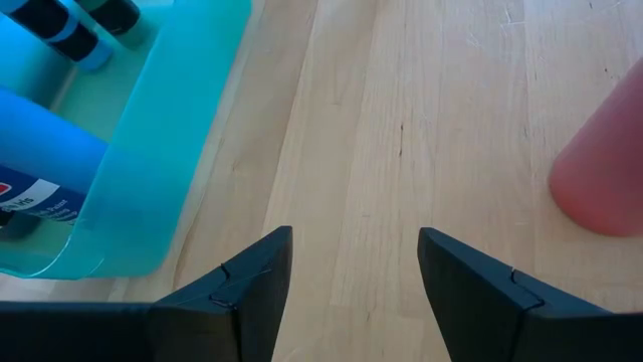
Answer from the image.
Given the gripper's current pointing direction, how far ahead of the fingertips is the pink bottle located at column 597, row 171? 2.1 centimeters
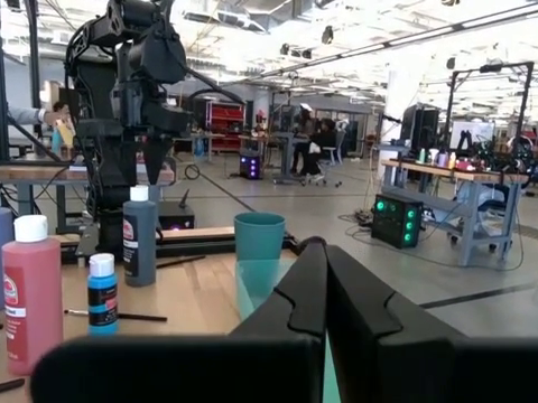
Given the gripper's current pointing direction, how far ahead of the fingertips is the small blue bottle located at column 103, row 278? 28.2 centimeters
